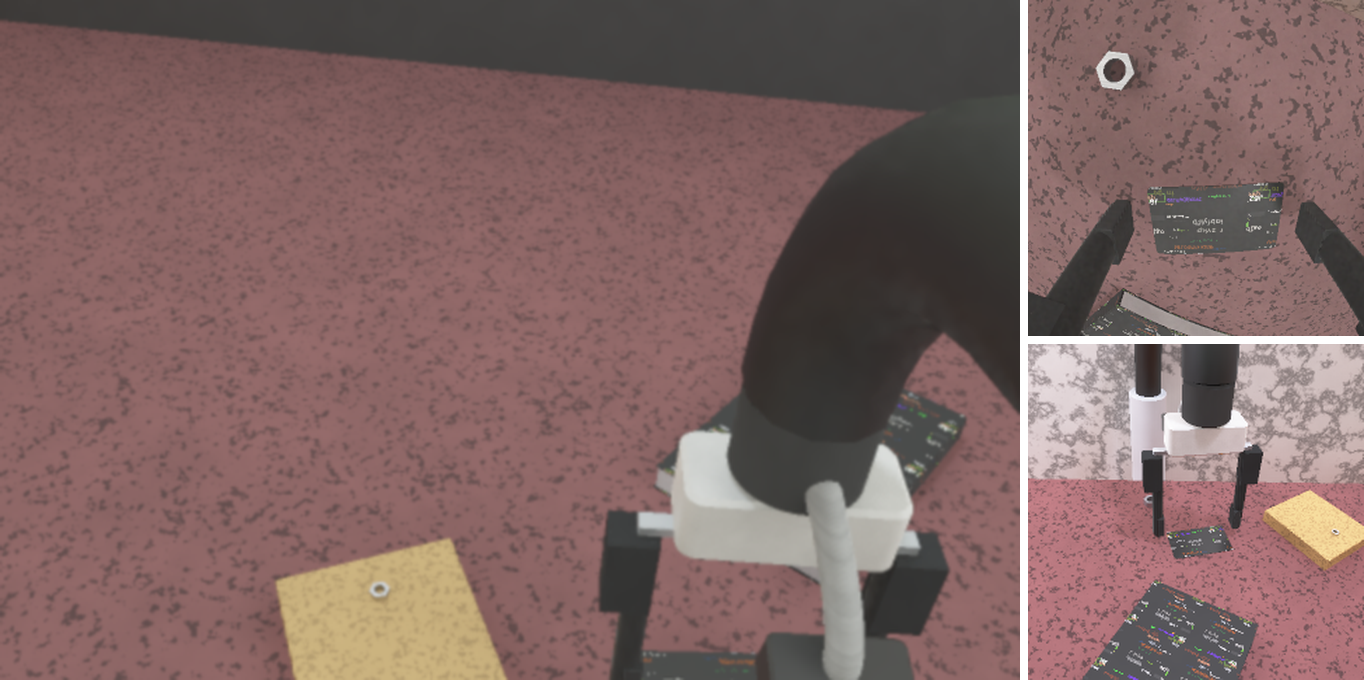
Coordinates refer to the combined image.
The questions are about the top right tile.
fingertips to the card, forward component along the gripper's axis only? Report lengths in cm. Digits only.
1.5
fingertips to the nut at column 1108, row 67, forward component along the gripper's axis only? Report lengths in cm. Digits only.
0.7
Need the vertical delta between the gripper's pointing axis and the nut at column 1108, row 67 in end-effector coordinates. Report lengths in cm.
up 8.6
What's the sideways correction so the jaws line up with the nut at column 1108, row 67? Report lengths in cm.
left 6.0
